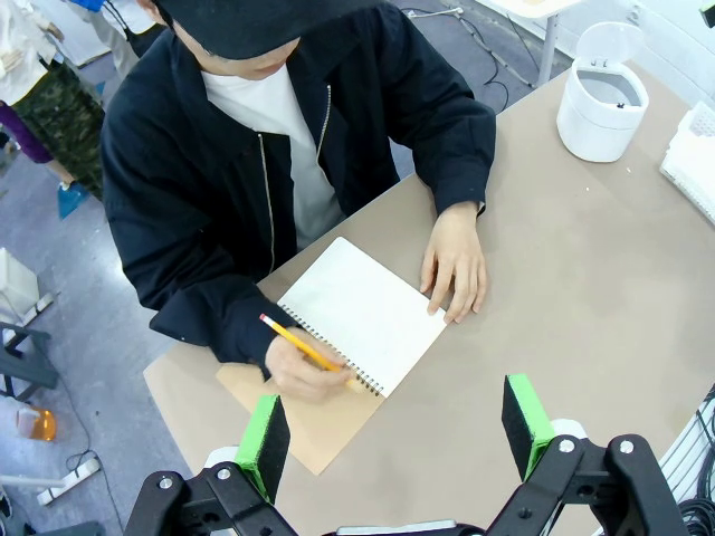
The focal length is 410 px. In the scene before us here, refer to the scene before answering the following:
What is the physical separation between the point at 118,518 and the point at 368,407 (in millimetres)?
1496

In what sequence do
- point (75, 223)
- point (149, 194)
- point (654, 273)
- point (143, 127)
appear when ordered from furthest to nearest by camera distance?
1. point (75, 223)
2. point (654, 273)
3. point (149, 194)
4. point (143, 127)

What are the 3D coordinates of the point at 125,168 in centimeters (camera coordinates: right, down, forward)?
(-29.2, -13.3, 44.4)

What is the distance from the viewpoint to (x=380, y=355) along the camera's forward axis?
0.54 meters

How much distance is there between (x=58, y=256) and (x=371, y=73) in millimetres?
2114

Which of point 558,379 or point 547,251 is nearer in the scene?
point 558,379

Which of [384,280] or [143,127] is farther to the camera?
[384,280]

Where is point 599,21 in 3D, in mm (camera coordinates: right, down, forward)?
(1244, -1284, 1506)

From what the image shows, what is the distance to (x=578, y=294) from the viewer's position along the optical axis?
52.5cm

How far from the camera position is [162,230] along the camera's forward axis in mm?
495

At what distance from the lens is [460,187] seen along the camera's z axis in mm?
550

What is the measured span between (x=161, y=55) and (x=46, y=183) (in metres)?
2.49

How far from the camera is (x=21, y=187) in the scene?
7.070ft

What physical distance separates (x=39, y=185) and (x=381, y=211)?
269.1 centimetres

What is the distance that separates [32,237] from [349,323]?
241.6 centimetres

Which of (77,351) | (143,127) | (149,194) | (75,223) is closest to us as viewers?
(143,127)

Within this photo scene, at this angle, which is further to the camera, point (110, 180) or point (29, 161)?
point (29, 161)

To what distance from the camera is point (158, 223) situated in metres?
0.49

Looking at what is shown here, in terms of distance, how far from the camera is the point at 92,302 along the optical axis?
5.449 feet

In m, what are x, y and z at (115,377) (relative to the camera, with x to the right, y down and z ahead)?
(-1.036, 0.454, 1.490)

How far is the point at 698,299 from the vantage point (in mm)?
482

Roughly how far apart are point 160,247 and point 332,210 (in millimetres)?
317

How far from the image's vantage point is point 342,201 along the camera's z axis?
678 millimetres
